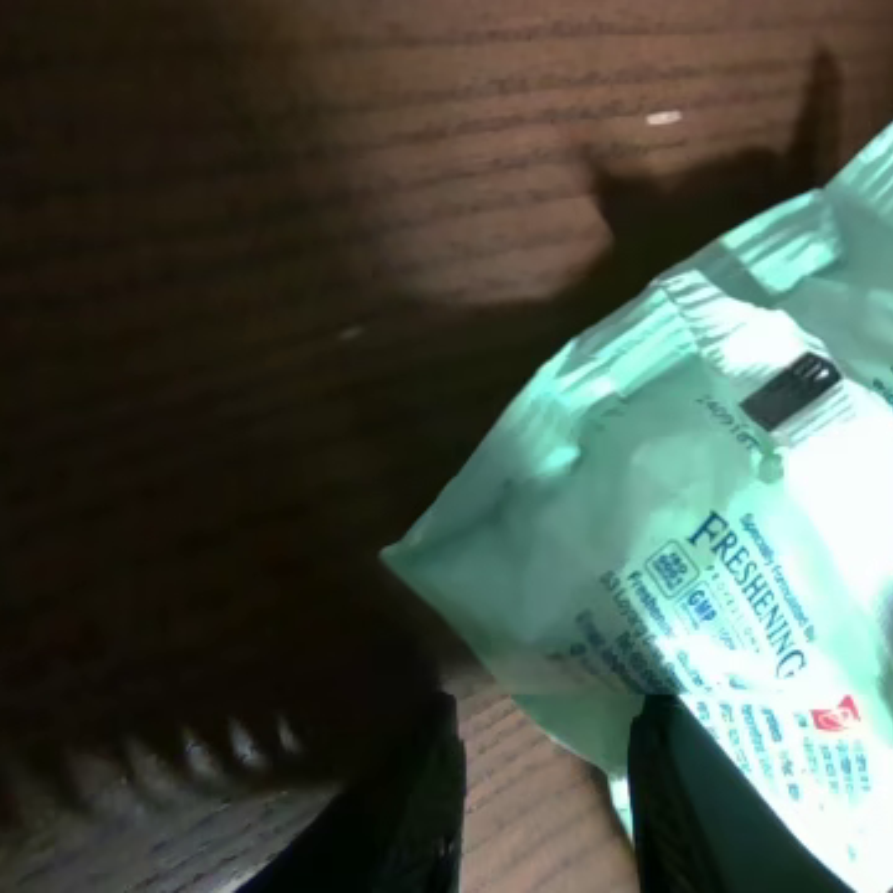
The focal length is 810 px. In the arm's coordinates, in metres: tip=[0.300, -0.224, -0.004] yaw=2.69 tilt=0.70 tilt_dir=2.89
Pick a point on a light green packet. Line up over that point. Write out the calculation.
Light green packet: at (693, 544)
Going straight down, the gripper lands at: (529, 733)
Gap right in the image ~ 0.010 m
Gap up in the image ~ 0.027 m
Image right, in the arm's axes = (cos(yaw), sin(yaw)) = (cos(2.69), sin(2.69)) = (-0.900, 0.436)
Image up, in the arm's axes = (-sin(yaw), cos(yaw)) = (-0.436, -0.900)
Move = gap right * image right + gap up * image up = 0.010 * (-0.900, 0.436) + 0.027 * (-0.436, -0.900) = (-0.021, -0.020) m
New position = tip + move = (0.300, -0.224) + (-0.021, -0.020) = (0.279, -0.244) m
Length of the move = sqrt((-0.021)**2 + (-0.020)**2) = 0.029 m
Already lined up (within 0.02 m)? 0.029 >= 0.02, so no
